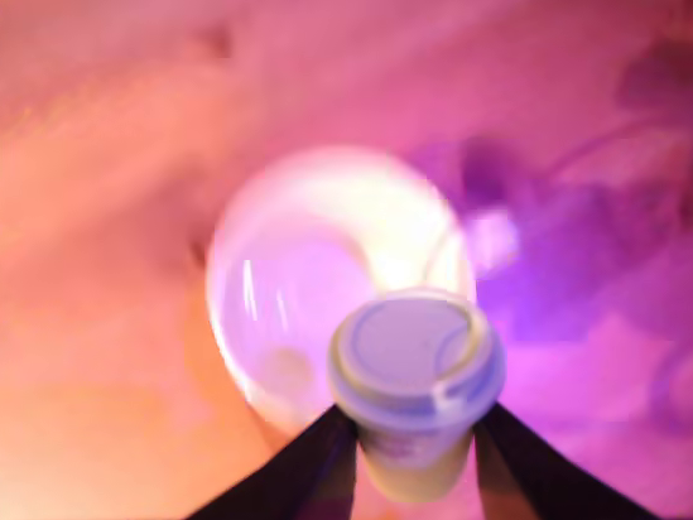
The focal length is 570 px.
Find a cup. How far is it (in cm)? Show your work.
Location: (415, 362)
Edge pixels: (356, 422), (503, 354)
Apparent size = sqrt((503 - 356)**2 + (422 - 354)**2) = 162 px
True size ~ 2.9 cm
Depth = focal length * true size / apparent size = 570 * 2.9 / 162 = 10.2 cm
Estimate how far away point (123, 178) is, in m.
0.25
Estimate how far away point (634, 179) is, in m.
0.27
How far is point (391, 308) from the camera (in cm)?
11.0
